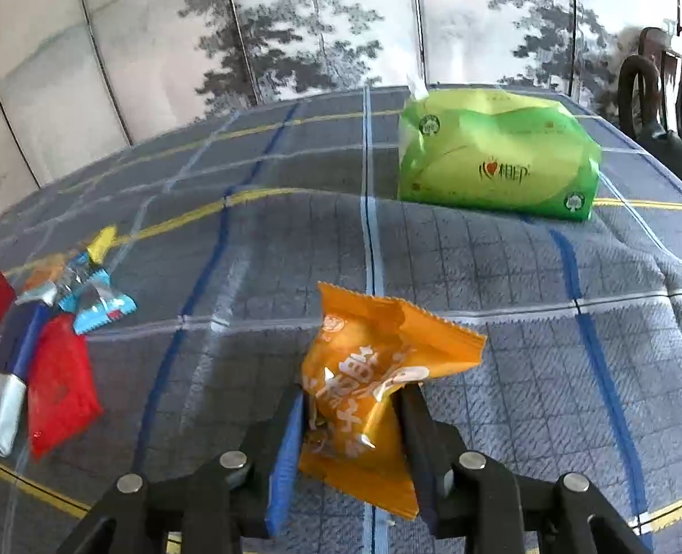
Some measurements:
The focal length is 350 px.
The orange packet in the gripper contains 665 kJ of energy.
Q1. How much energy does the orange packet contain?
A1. 665 kJ

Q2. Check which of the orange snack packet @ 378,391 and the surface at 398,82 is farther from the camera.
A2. the surface at 398,82

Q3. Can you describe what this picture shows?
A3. A robot gripper holds a shiny orange packet above a bed-like surface, with a green tissue pack behind it and several small colorful items off to the left.

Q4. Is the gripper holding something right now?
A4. Yes, it is.

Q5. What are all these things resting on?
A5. They are on a blue-grey checked fabric with white, blue and yellow lines.

